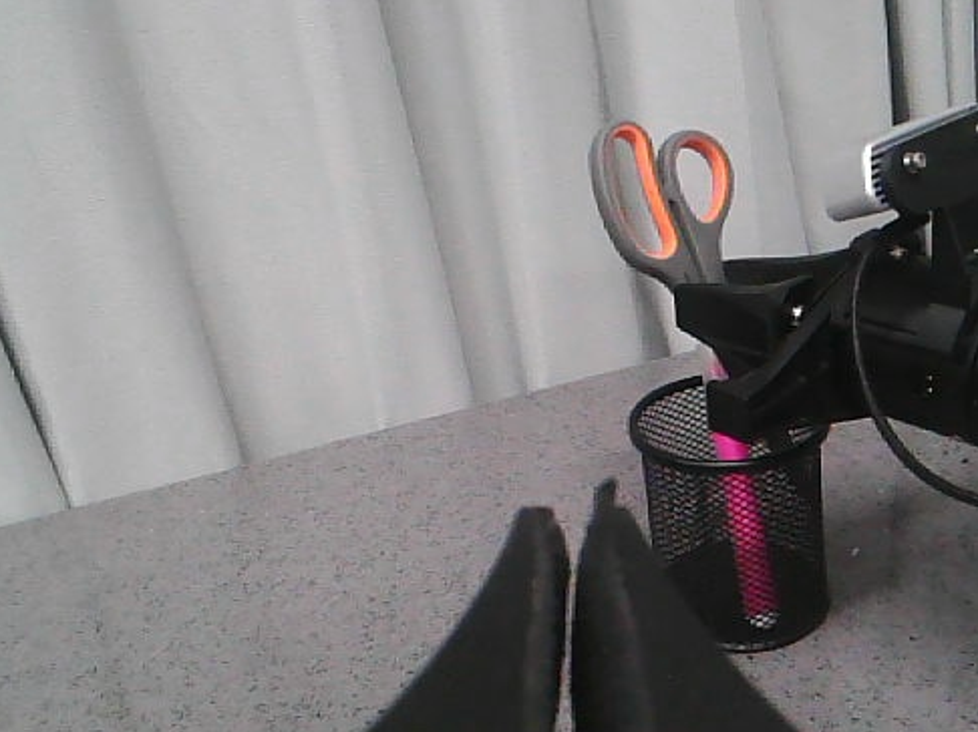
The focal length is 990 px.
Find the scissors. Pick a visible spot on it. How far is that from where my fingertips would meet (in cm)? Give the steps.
Where the fingertips would meet: pixel (569, 577), depth ≈ 11.6 cm
Scissors: pixel (689, 256), depth ≈ 43.9 cm
Forward = object depth - fingertip depth = 43.9 - 11.6 = 32.3 cm
Right of the fingertips ≈ 5.2 cm
Down from the fingertips ≈ -5.0 cm
Total distance = sqrt(forward^2 + right^2 + down^2) = sqrt(32.3^2 + 5.2^2 + (-5.0)^2) = 33.1 cm
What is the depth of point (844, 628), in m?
0.44
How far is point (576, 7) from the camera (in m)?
0.66
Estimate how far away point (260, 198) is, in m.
0.64
